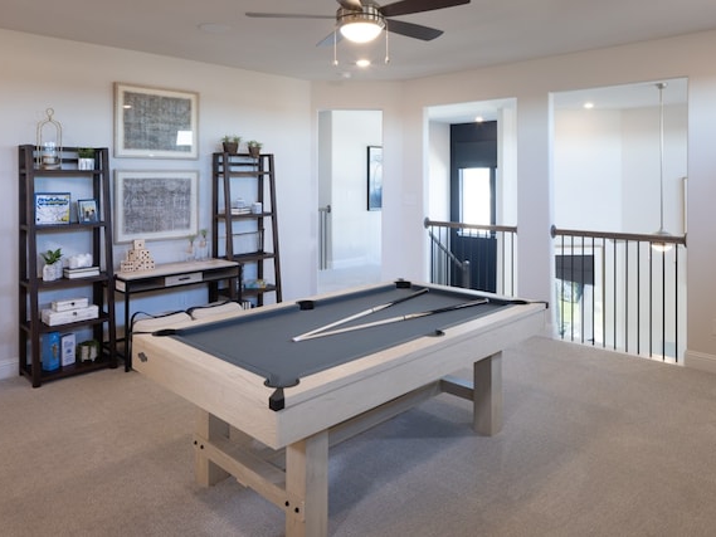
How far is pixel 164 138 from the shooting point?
196 inches

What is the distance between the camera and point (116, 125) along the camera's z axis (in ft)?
15.3

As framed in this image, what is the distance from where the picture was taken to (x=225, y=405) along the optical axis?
1994 millimetres

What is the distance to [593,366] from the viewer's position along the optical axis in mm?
4383

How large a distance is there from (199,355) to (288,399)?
1.92ft

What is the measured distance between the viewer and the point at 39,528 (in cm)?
236

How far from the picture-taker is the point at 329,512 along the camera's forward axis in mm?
2463

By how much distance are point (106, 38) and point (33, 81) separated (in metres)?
0.63

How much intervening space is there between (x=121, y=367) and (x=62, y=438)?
50.7 inches

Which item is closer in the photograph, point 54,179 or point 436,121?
point 54,179

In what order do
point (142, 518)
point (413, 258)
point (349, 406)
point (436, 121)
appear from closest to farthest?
1. point (349, 406)
2. point (142, 518)
3. point (413, 258)
4. point (436, 121)

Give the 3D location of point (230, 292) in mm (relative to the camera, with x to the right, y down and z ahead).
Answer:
(-1164, 219, 5096)

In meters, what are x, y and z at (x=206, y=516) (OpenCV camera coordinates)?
(-0.66, 1.09, 2.44)

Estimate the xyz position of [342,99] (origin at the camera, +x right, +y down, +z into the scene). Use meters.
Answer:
(-0.17, -1.87, 6.16)

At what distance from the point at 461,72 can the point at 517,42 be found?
1212 mm

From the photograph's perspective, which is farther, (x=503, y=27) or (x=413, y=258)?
(x=413, y=258)

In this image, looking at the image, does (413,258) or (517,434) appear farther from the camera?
(413,258)

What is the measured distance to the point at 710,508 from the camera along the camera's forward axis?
95.4 inches

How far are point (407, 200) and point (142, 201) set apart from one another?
9.35 ft

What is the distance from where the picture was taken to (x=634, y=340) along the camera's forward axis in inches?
322

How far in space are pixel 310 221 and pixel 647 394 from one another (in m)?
3.85

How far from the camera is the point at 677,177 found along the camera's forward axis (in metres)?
7.39

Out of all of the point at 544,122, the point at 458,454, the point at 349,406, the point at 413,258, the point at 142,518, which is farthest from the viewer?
the point at 413,258
